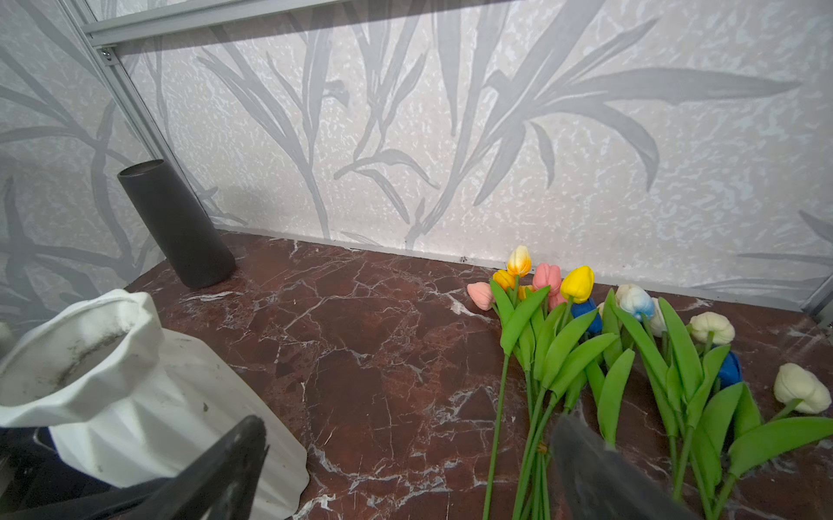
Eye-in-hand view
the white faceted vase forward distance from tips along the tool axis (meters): 0.052
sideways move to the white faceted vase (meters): 0.148 left
